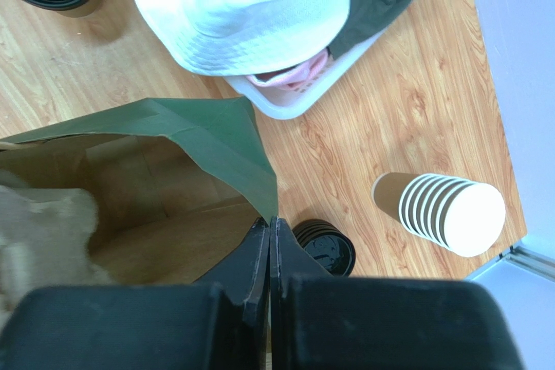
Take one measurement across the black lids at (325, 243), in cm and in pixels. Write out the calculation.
True size ~ 9.9 cm
Endpoints: (301, 222), (353, 268)
Size in the image = sqrt((353 - 301)**2 + (268 - 222)**2) = 69 px
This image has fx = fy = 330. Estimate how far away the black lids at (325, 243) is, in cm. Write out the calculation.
Distance = focal length * true size / size in the image = 330 * 9.9 / 69 = 47.3 cm
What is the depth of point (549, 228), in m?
0.613
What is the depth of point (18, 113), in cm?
38.0
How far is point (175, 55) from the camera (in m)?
0.306
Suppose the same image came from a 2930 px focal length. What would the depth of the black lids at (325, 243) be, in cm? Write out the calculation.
Distance = focal length * true size / size in the image = 2930 * 9.9 / 69 = 420.4 cm
